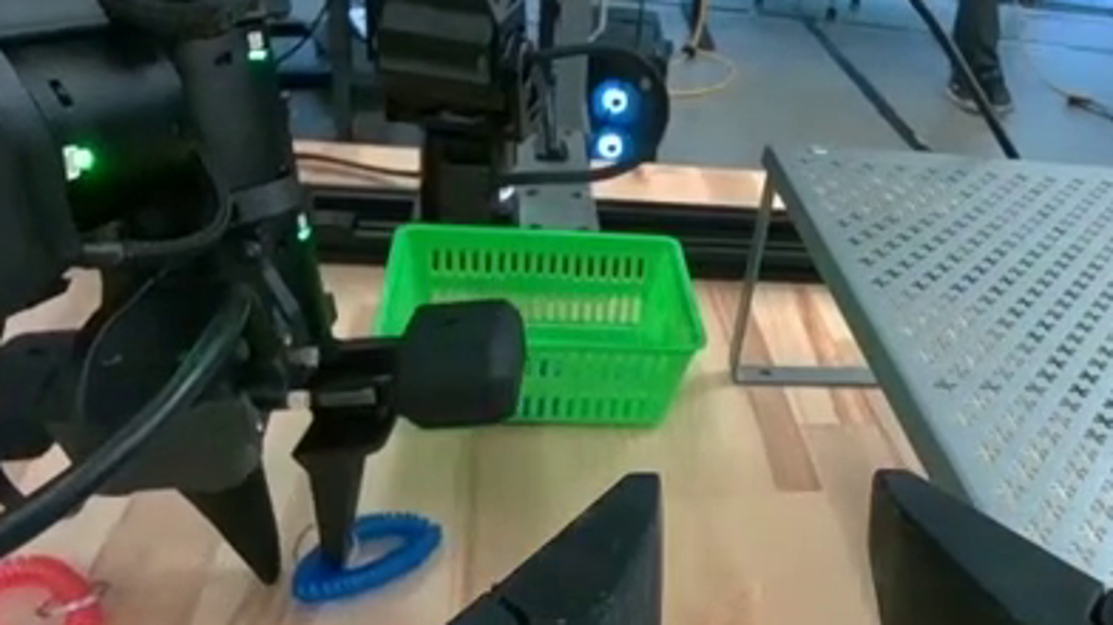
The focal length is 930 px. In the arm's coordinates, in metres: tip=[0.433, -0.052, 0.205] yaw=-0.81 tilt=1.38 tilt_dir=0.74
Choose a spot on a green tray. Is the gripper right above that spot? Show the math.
Green tray: pixel (597, 288)
Going straight down, the gripper lands: below the image
Error right in the image ≈ -0.052 m
Error up in the image ≈ 0.388 m
Image right, in the arm's axes = (cos(yaw), sin(yaw)) = (cos(-0.81), sin(-0.81)) = (0.689, -0.724)
Image up, in the arm's axes = (-sin(yaw), cos(yaw)) = (0.724, 0.689)
Move = error right × image right + error up × image up = -0.052 × (0.689, -0.724) + 0.388 × (0.724, 0.689) = (0.245, 0.305) m
Goal = tip + move = (0.433, -0.052) + (0.245, 0.305) = (0.678, 0.253) m
Length of the move = √(0.245² + 0.305²) = 0.391 m
Lined up (within 0.02 m)? 0.391 ≥ 0.02, so no
